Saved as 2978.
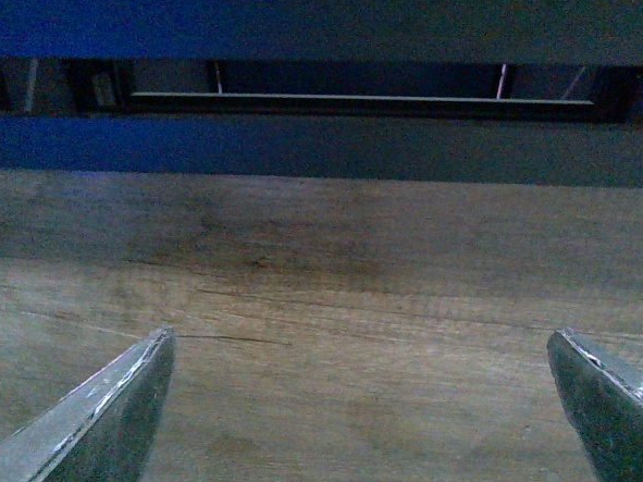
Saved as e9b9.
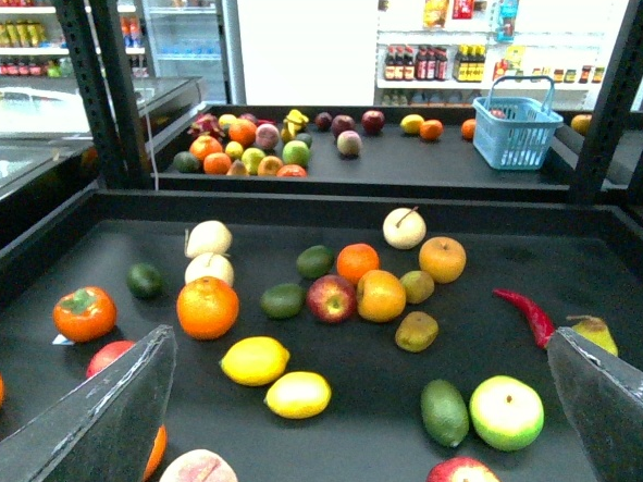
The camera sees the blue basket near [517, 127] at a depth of 144 centimeters.
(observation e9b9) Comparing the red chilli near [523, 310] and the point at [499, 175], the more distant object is the point at [499, 175].
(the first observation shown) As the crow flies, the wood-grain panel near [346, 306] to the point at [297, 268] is 4 centimeters.
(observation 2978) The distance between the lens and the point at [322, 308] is 26 centimeters.
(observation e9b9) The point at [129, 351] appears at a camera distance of 8 centimeters.
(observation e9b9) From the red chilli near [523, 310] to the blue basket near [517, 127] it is 90 centimeters.
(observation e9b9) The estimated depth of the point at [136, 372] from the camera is 8 centimeters.
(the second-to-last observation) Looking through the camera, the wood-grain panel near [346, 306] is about 26 centimeters away.
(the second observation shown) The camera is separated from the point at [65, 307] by 68 centimeters.
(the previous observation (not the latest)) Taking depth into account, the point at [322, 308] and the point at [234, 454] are 16 centimeters apart.
